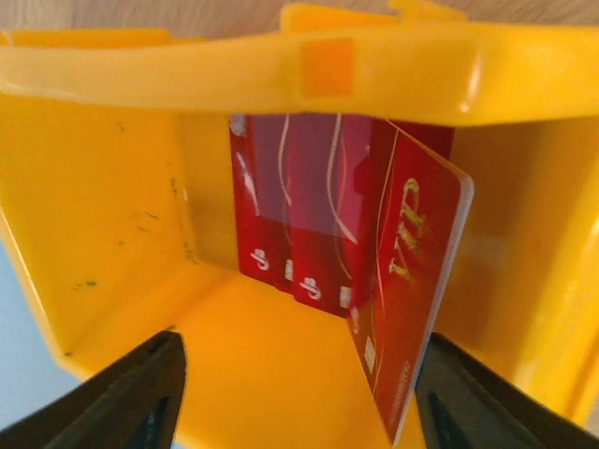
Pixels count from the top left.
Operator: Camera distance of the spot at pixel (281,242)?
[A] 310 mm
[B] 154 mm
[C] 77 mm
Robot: B
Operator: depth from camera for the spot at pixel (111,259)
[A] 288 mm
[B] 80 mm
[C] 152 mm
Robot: C
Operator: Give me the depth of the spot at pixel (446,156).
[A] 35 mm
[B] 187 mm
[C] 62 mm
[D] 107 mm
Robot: D
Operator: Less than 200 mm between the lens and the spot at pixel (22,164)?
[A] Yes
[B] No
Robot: A
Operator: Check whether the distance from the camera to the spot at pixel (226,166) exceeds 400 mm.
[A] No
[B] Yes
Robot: A
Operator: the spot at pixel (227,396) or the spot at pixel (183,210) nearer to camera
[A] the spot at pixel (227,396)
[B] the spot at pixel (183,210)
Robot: A
